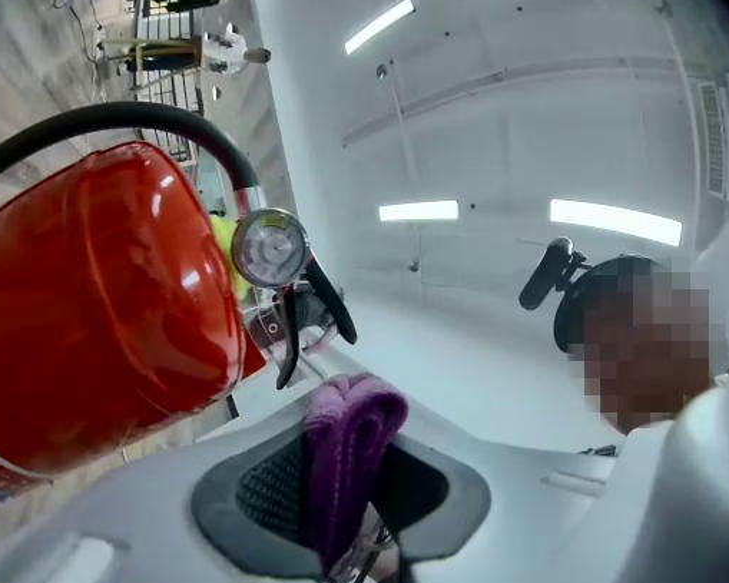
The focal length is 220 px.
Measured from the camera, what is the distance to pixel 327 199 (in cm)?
384.6

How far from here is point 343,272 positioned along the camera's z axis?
428.7 cm

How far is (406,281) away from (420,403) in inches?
85.60

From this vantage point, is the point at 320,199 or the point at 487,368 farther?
the point at 320,199

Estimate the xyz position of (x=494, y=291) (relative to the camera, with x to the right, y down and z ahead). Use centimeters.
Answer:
(168.1, -2.3, 265.4)

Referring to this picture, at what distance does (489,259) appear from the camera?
264.0cm

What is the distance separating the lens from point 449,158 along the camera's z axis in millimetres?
2678

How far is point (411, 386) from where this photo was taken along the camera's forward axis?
1961 mm

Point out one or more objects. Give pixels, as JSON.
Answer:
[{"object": "fire extinguisher", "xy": [56, 337]}, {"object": "cloth", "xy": [351, 423]}]

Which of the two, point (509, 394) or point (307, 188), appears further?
point (307, 188)

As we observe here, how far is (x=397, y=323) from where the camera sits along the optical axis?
3.031 metres

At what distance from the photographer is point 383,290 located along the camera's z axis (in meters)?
3.994

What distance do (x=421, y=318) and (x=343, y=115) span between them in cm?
397.7

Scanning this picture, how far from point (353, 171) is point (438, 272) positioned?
96.91 inches

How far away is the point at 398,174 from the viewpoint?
127.90 inches

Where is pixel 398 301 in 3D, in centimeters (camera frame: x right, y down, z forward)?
(57.6, 16.3, 363.8)

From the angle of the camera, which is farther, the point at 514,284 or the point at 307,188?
the point at 307,188

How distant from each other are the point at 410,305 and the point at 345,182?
2.649 metres
